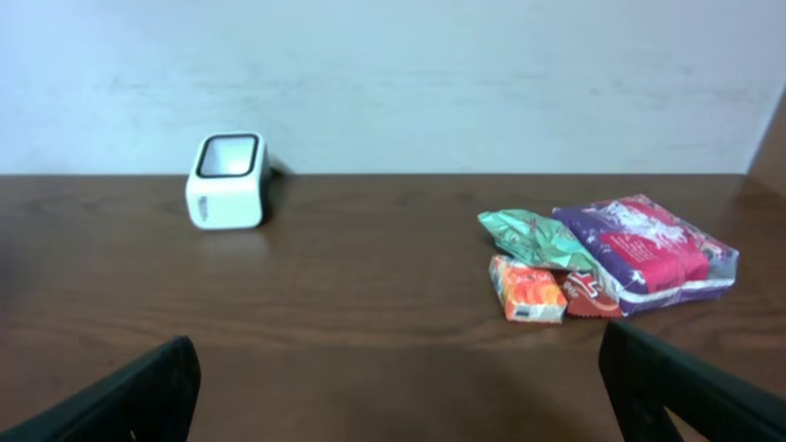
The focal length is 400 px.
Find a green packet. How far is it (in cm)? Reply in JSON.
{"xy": [506, 225], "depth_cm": 41.8}
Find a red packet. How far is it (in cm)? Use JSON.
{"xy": [591, 305], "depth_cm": 35.7}
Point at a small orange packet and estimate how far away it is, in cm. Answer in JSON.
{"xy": [531, 295], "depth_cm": 35.9}
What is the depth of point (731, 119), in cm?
58.9
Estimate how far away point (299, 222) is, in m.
0.517
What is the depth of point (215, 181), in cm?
47.6
